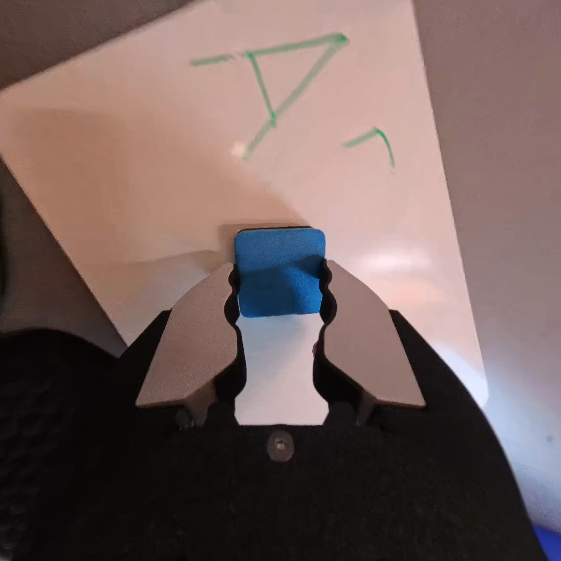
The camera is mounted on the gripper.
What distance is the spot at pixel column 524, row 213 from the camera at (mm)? The camera sees the spot at pixel column 524, row 213 at a depth of 158 millimeters.
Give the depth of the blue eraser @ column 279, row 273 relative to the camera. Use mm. Seen from the camera, the blue eraser @ column 279, row 273 lies at a depth of 132 millimeters.
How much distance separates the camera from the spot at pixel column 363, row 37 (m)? The spot at pixel column 363, row 37 has a depth from the camera of 0.128 meters.
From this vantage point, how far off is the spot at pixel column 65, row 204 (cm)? The spot at pixel column 65, row 204 sits 13.7 centimeters from the camera.
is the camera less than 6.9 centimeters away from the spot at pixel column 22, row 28 no
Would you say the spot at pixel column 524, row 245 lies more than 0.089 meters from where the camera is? yes
